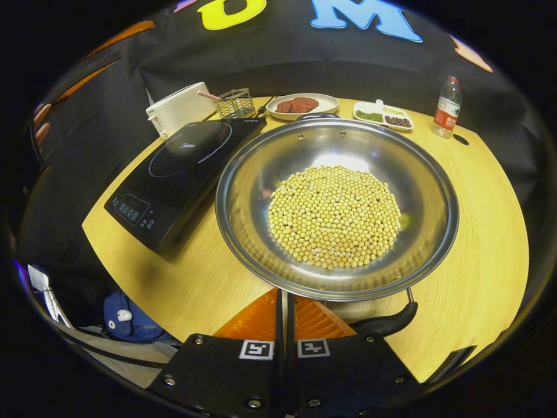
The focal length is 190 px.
* **lens-to-surface at [157, 126] distance:** 0.465 m
* **lens-to-surface at [247, 334] distance:** 0.075 m
* **lens-to-surface at [154, 313] distance:** 0.176 m
* **lens-to-surface at [256, 287] distance:** 0.192 m
* **lens-to-surface at [418, 125] distance:** 0.371 m
* **lens-to-surface at [207, 238] distance:** 0.245 m
* **the surface at [147, 151] observed depth:** 0.523 m
